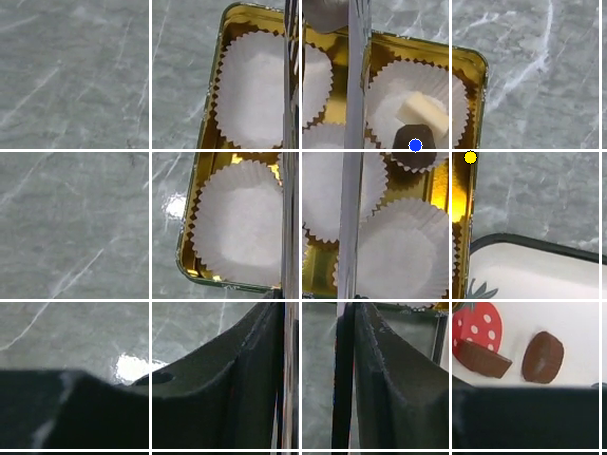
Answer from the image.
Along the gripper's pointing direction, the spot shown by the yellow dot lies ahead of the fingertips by 0.139m.
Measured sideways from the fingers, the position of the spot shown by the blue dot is 0.057m to the right.
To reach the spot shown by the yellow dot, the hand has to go right.
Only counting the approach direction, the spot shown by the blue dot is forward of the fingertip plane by 0.152m.
